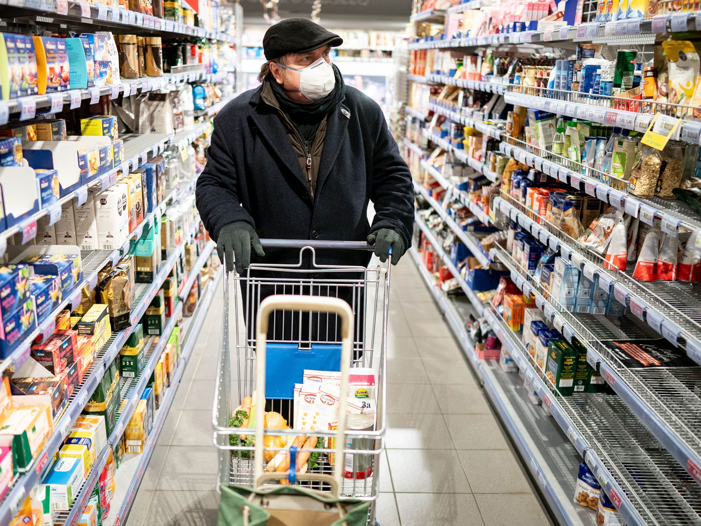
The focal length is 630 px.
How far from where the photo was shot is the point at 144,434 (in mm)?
3260

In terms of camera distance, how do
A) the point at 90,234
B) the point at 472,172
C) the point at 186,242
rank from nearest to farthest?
1. the point at 90,234
2. the point at 186,242
3. the point at 472,172

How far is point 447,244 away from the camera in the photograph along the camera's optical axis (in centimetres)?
594

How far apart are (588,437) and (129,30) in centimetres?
360

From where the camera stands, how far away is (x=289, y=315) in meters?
2.56

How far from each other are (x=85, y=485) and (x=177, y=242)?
2246 mm

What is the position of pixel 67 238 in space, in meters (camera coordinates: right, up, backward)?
(-1.29, 0.11, -2.83)

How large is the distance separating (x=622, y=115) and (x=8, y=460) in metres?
2.48

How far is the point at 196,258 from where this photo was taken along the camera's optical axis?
5426mm

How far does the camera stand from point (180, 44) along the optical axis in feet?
15.5

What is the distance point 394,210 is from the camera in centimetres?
256

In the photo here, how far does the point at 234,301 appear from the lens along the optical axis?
87.2 inches

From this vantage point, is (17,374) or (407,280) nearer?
(17,374)

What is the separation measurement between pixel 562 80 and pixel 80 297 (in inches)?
101

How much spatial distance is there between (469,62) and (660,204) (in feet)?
10.5

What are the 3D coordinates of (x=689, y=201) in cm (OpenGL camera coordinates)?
(125, 23, -239)

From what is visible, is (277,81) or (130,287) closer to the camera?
(277,81)

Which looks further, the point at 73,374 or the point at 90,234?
the point at 90,234

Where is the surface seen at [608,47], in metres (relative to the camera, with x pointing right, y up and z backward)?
(1.31, 1.09, -3.25)

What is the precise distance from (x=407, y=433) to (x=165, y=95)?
9.11 ft

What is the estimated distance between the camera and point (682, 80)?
2322 millimetres

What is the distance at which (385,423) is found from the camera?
6.24ft

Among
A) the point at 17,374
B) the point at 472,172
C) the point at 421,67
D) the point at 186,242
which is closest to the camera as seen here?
the point at 17,374
